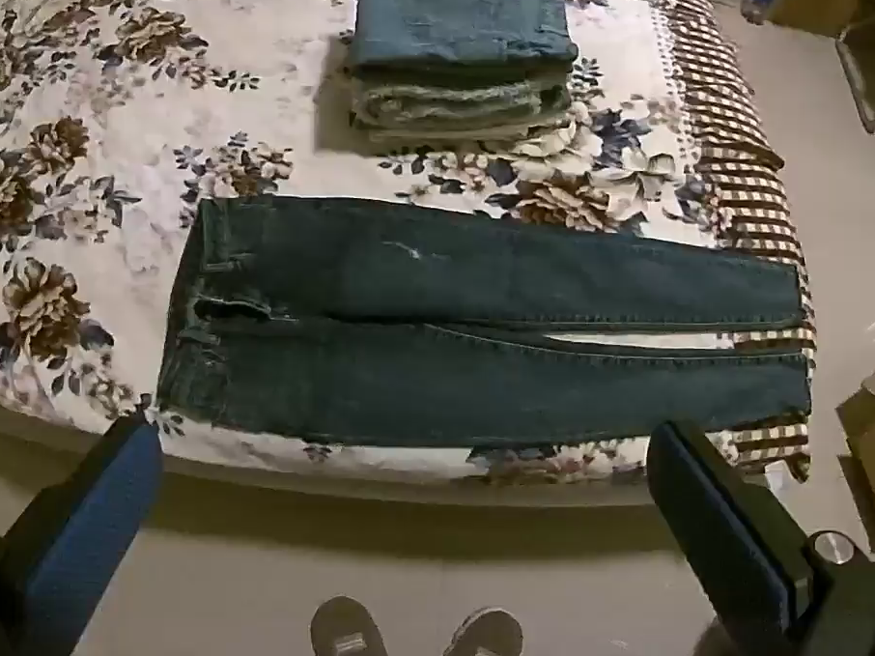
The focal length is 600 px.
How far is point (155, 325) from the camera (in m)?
0.727
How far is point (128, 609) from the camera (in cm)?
88.2
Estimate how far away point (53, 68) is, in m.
0.937
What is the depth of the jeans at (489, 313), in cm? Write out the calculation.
Real size: about 29.0 cm
Edge pixels: (480, 445), (497, 220)
Size in pixels = sqrt((497 - 480)^2 + (445 - 220)^2) = 226 px
Depth = focal length * real size / size in pixels = 600 * 29.0 / 226 = 77.0 cm
